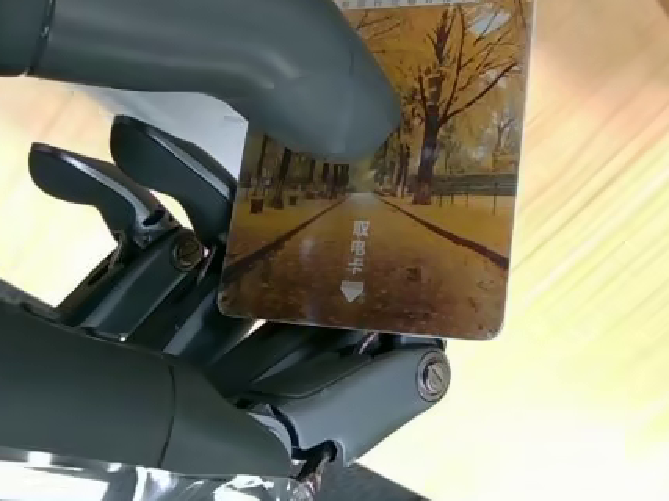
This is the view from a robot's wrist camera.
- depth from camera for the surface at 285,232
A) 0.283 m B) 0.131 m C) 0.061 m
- B)
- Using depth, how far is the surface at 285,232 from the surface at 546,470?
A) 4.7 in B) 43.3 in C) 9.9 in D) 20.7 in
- C)
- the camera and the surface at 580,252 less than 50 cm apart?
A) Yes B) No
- A)
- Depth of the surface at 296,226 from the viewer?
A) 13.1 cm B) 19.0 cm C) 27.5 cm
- A)
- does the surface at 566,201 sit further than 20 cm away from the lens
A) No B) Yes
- B)
